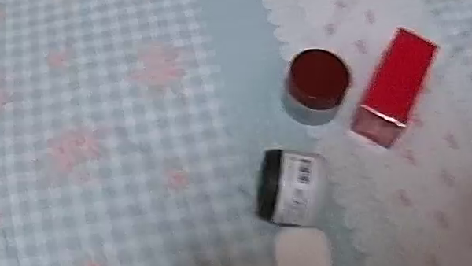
Moving the cloth @ (x=35, y=174) horizontally to reach the red box @ (x=393, y=89): right or left?
Right.

Camera directions only: what left/right, up/down and forward/back move takes the grey jar @ (x=291, y=197) to the cloth @ (x=35, y=174)? (Unit: m)
Left by 0.201 meters, up by 0.018 meters, forward by 0.008 meters.

For the red box @ (x=393, y=89) to end up at the red-lidded jar @ (x=318, y=85), does it shift right or left?
Left.

is the red-lidded jar @ (x=318, y=85) less than 0.09 meters across
Yep.

Is the grey jar @ (x=291, y=197) too wide to fit between gripper fingers that open to 0.021 meters?
Yep.

The red box @ (x=393, y=89) is the goal: which vertical direction on screen gets the grey jar @ (x=291, y=197) there?
Up.

